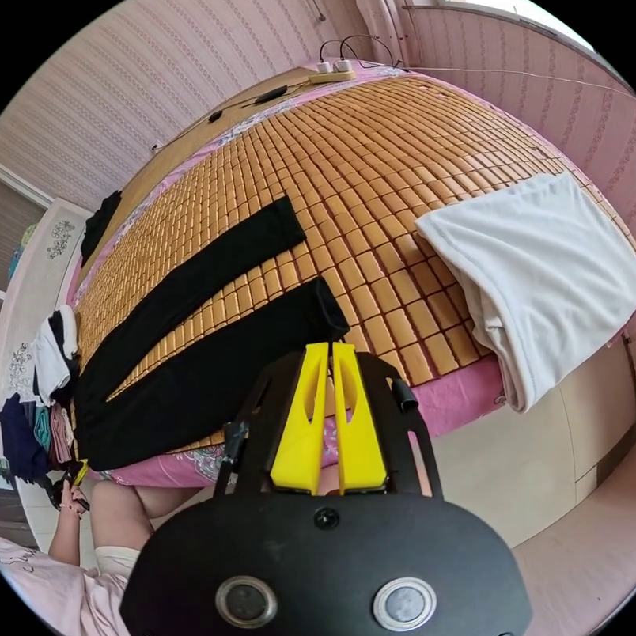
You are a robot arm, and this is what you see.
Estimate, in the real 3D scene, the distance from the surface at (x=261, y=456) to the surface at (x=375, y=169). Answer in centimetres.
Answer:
About 37.1 centimetres, straight-line.
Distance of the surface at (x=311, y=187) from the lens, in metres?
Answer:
It's about 0.320 metres away.
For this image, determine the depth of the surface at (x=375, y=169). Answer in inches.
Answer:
Estimated at 11.5 inches.
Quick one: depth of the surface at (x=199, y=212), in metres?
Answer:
Somewhere near 0.432 metres.
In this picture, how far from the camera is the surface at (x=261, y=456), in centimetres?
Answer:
Close to 5.8 centimetres.
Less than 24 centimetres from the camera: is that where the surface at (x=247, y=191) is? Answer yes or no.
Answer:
no
